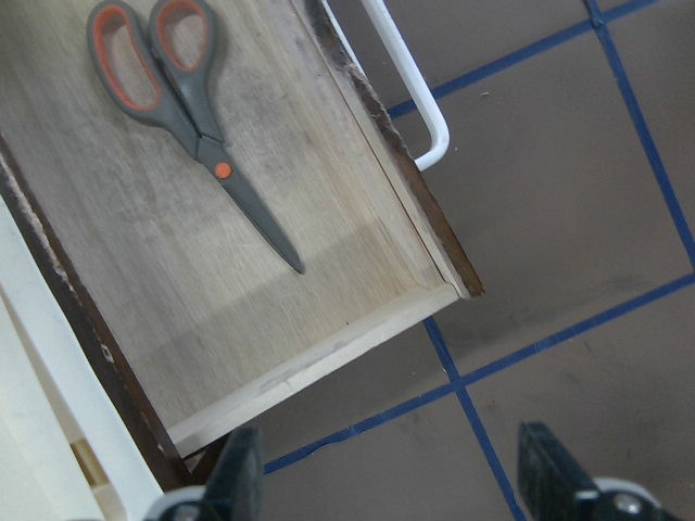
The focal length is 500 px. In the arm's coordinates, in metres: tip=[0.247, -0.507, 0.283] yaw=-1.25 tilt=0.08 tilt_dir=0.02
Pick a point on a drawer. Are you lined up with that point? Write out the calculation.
Drawer: pixel (199, 330)
Going straight down, the gripper lands at: (358, 318)
Error right in the image ≈ -0.106 m
Error up in the image ≈ 0.012 m (as if seen from straight overhead; perspective puts the point's pixel below the landing spot)
Image right, in the arm's axes = (cos(yaw), sin(yaw)) = (cos(-1.25), sin(-1.25)) = (0.315, -0.949)
Image up, in the arm's axes = (-sin(yaw), cos(yaw)) = (0.949, 0.315)
Move = error right × image right + error up × image up = -0.106 × (0.315, -0.949) + 0.012 × (0.949, 0.315) = (-0.022, 0.104) m
Target = tip + move = (0.247, -0.507) + (-0.022, 0.104) = (0.225, -0.403) m
Length of the move = √((-0.022)² + 0.104²) = 0.106 m
Lined up (within 0.02 m)? 0.106 ≥ 0.02, so no
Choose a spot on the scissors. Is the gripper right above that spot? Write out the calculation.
Scissors: pixel (179, 109)
Going straight down, the gripper lands at: (358, 318)
Error right in the image ≈ -0.111 m
Error up in the image ≈ 0.149 m
Image right, in the arm's axes = (cos(yaw), sin(yaw)) = (cos(-1.25), sin(-1.25)) = (0.315, -0.949)
Image up, in the arm's axes = (-sin(yaw), cos(yaw)) = (0.949, 0.315)
Move = error right × image right + error up × image up = -0.111 × (0.315, -0.949) + 0.149 × (0.949, 0.315) = (0.106, 0.152) m
Target = tip + move = (0.247, -0.507) + (0.106, 0.152) = (0.353, -0.355) m
Length of the move = √(0.106² + 0.152²) = 0.185 m
Lined up (within 0.02 m)? 0.185 ≥ 0.02, so no
